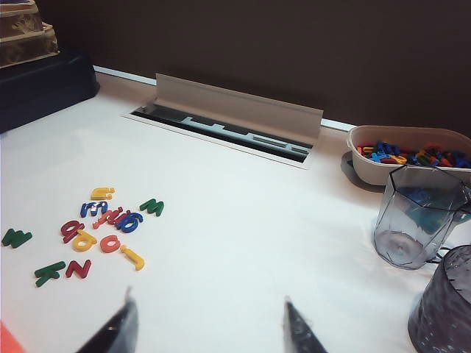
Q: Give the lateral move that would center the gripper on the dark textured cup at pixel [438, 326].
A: Right: 18 cm
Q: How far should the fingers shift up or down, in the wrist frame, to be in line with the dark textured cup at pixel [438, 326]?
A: Down: 18 cm
